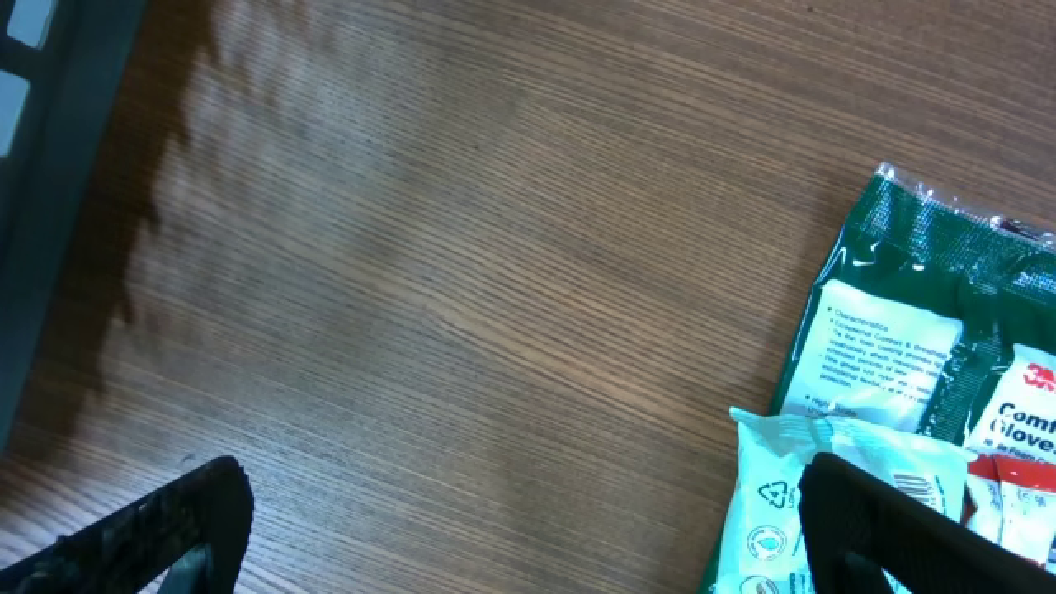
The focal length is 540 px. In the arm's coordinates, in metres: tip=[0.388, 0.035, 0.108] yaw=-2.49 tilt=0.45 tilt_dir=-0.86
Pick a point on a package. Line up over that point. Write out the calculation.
Package: pixel (918, 462)
Going straight down, the gripper lands at: (536, 380)
Error right in the picture ≈ 0.136 m
Error up in the picture ≈ -0.025 m
Picture right, in the arm's axes = (cos(yaw), sin(yaw)) = (cos(-2.49), sin(-2.49)) = (-0.795, -0.606)
Picture up, in the arm's axes = (-sin(yaw), cos(yaw)) = (0.606, -0.795)
Move = error right · picture right + error up · picture up = 0.136 · (-0.795, -0.606) + (-0.025) · (0.606, -0.795) = (-0.123, -0.063) m
Goal = tip + move = (0.388, 0.035) + (-0.123, -0.063) = (0.265, -0.028) m
Distance to move = √((-0.123)² + (-0.063)²) = 0.138 m
Lined up before the move (within 0.02 m)? 0.138 ≥ 0.02, so no
